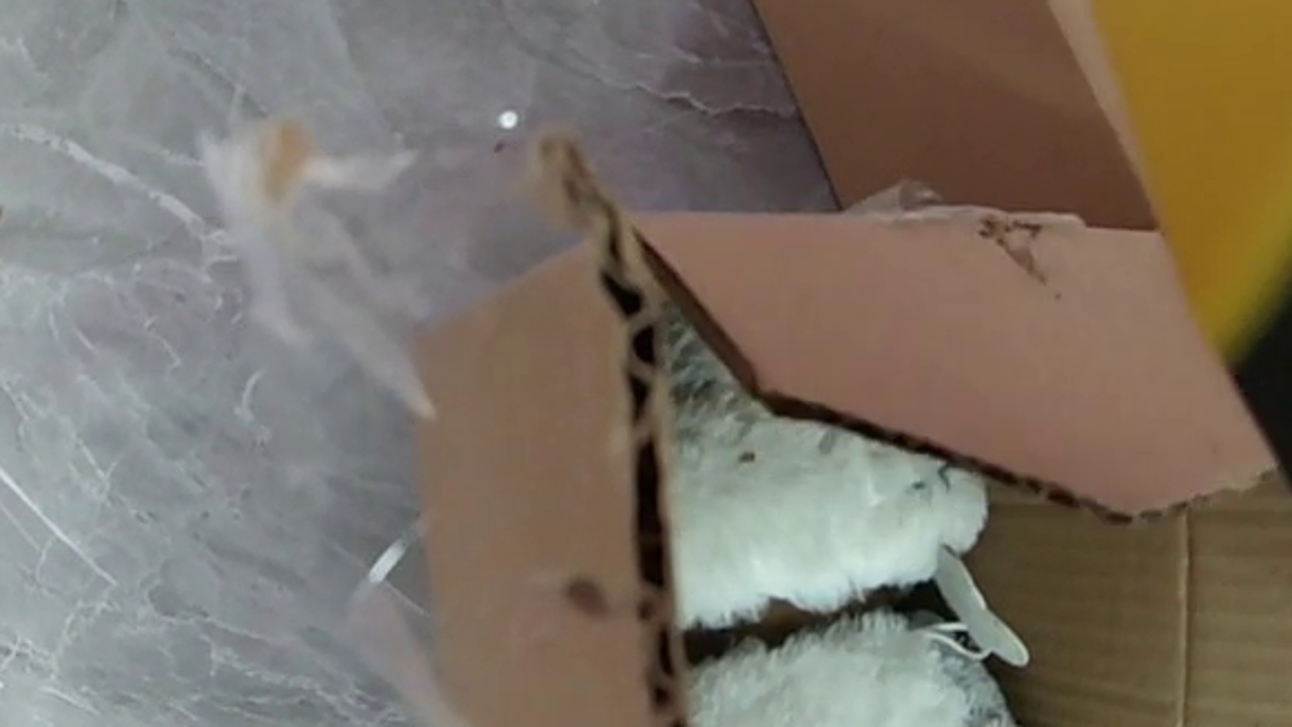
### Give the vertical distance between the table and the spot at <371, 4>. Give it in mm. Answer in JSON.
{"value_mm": 0}

